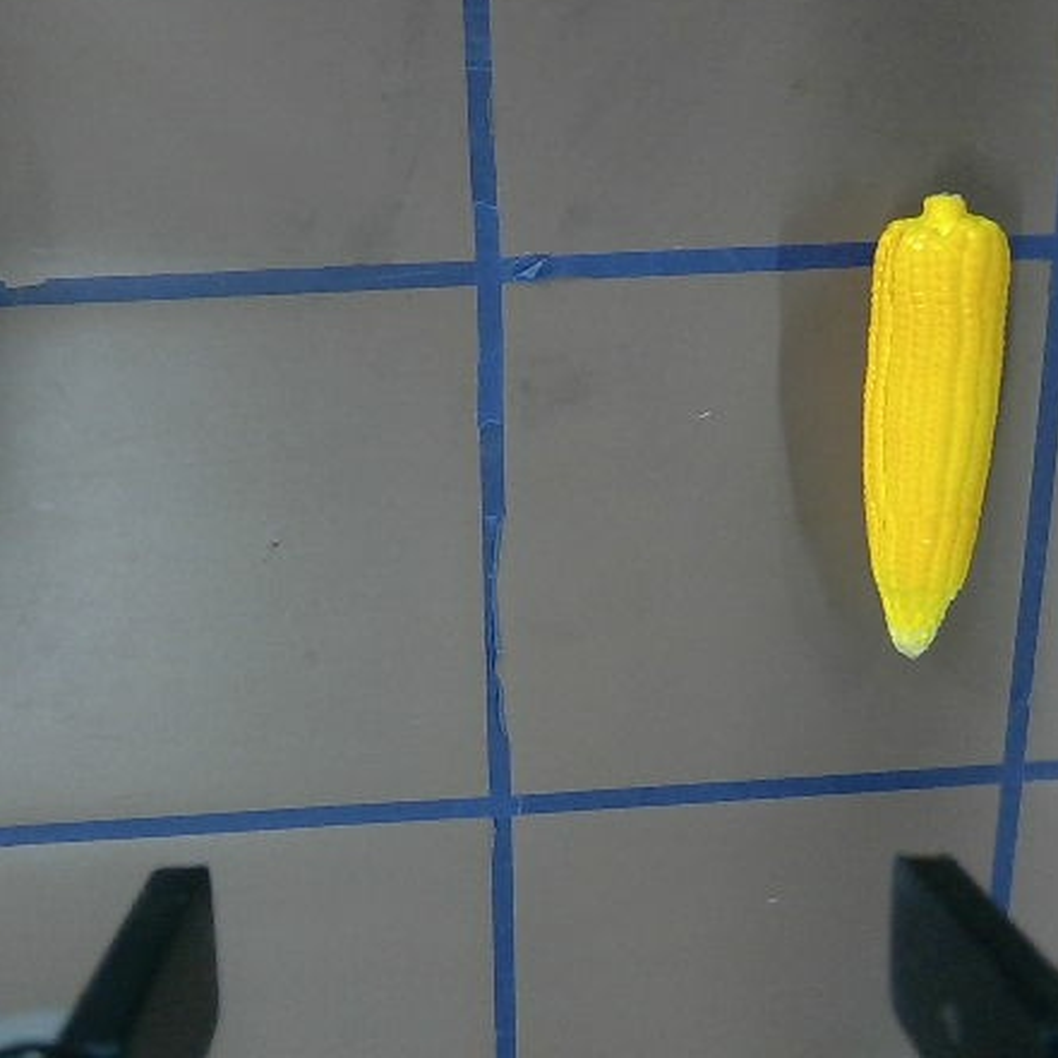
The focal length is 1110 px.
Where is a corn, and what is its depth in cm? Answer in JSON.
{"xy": [941, 265], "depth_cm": 40.9}
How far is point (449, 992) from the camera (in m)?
0.533
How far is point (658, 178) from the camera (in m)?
0.441
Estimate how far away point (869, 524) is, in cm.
46.2
